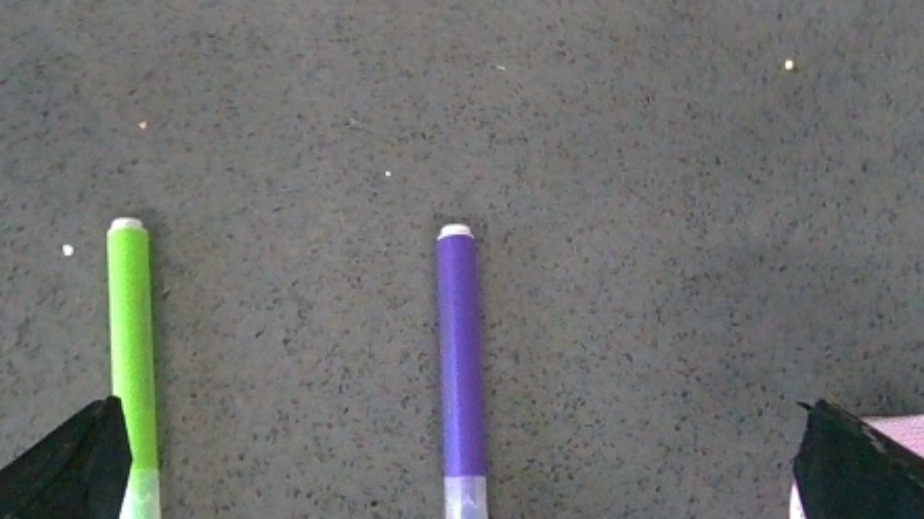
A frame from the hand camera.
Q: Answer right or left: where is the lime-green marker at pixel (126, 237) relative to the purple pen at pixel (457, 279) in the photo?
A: left
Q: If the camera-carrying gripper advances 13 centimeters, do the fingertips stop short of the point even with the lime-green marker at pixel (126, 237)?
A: Yes
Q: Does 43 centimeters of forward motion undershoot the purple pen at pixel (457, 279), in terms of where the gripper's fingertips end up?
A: No
